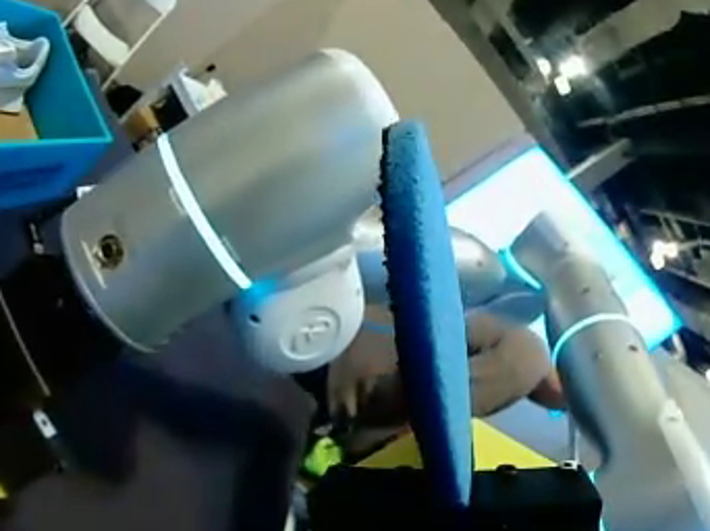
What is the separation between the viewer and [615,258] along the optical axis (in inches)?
58.31

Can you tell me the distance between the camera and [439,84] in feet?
6.97

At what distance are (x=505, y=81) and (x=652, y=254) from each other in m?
3.79

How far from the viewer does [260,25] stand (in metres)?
2.30

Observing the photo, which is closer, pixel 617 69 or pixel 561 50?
pixel 617 69

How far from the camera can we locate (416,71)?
214.4cm

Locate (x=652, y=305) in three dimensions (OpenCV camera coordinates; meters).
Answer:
(1.101, 0.164, 1.368)

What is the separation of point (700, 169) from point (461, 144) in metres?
4.24

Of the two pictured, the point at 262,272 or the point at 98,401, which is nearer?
the point at 262,272

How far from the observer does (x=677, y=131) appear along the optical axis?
13.624 ft

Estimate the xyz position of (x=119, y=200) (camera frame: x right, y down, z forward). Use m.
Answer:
(-0.116, -0.029, 0.190)

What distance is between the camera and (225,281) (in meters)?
0.21

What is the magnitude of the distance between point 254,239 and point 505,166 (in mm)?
1867

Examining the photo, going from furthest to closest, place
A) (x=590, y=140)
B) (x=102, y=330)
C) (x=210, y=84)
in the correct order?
(x=590, y=140), (x=210, y=84), (x=102, y=330)

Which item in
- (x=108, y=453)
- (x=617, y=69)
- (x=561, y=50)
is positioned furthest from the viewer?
(x=561, y=50)

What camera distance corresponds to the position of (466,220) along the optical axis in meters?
1.90

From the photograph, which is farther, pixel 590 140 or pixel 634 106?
pixel 590 140

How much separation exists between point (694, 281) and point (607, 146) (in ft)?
8.49

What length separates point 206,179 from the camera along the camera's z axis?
0.19 m

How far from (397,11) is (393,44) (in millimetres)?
210

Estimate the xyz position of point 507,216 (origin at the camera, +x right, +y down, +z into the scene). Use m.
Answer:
(0.648, -0.210, 1.793)

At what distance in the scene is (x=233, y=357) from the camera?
2.818ft

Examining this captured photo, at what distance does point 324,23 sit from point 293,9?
0.772ft
